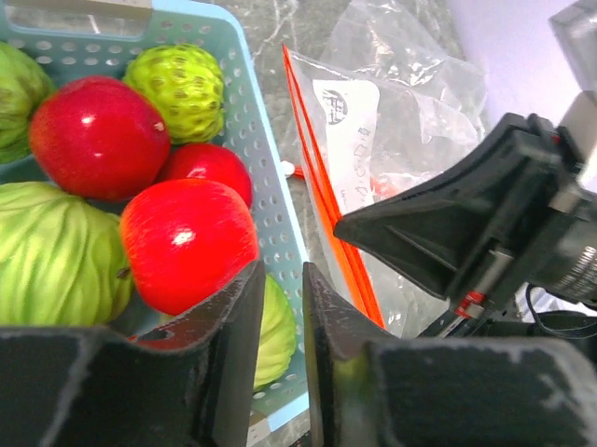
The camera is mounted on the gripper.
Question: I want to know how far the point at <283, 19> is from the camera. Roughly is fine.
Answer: Maybe 415 millimeters.

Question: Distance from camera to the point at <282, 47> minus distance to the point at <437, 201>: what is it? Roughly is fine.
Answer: The gap is 214 millimeters.

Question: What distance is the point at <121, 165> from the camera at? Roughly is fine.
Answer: Roughly 210 millimeters.

